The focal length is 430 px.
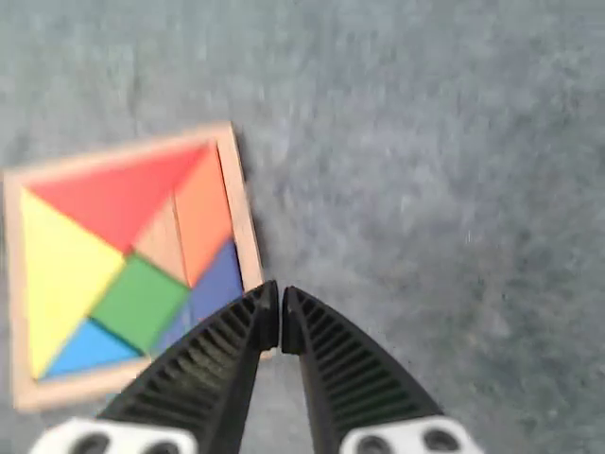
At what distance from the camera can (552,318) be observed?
0.189 meters

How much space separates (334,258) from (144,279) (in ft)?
0.292

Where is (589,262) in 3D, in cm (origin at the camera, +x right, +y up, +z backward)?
(13.1, -1.8, -19.3)

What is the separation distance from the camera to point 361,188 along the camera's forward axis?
0.693ft

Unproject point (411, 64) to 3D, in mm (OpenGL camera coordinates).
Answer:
(59, 82, -225)

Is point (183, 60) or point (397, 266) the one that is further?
point (183, 60)

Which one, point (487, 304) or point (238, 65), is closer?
point (487, 304)

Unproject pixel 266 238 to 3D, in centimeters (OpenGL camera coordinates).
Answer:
(-1.5, -0.8, -21.0)

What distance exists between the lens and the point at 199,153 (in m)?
0.213

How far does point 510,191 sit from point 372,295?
8.2 centimetres

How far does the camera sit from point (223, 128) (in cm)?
22.0

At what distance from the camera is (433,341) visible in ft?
0.628

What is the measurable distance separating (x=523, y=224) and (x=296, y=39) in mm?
149

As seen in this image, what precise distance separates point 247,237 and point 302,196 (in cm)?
3.5

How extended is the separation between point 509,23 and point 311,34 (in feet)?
0.339

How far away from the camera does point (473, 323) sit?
19.1cm

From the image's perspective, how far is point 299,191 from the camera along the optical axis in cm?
21.4

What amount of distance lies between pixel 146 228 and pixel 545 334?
186mm

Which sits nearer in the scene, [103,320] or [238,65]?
[103,320]

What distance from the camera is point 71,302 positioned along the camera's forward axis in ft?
0.661

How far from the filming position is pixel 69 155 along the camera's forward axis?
227mm
